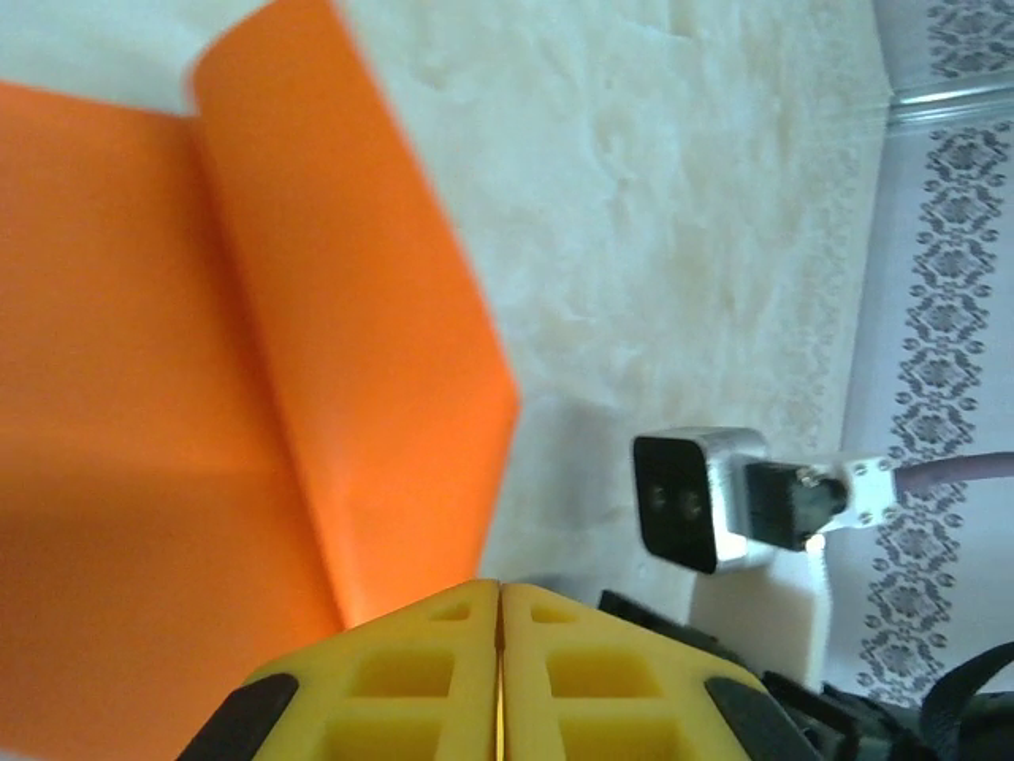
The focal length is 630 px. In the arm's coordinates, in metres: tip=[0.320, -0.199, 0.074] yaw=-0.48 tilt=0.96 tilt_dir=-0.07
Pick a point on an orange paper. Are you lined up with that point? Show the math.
Orange paper: at (259, 403)
Going straight down, the gripper lands at: (269, 526)
Error right in the image ≈ -0.001 m
Error up in the image ≈ 0.026 m
Image right, in the arm's axes = (cos(yaw), sin(yaw)) = (cos(-0.48), sin(-0.48)) = (0.887, -0.462)
Image up, in the arm's axes = (-sin(yaw), cos(yaw)) = (0.462, 0.887)
Move = error right * image right + error up * image up = -0.001 * (0.887, -0.462) + 0.026 * (0.462, 0.887) = (0.011, 0.024) m
Goal = tip + move = (0.320, -0.199) + (0.011, 0.024) = (0.331, -0.175) m
Length of the move = sqrt(0.011^2 + 0.024^2) = 0.026 m
Lined up (within 0.02 m)? 0.026 >= 0.02, so no
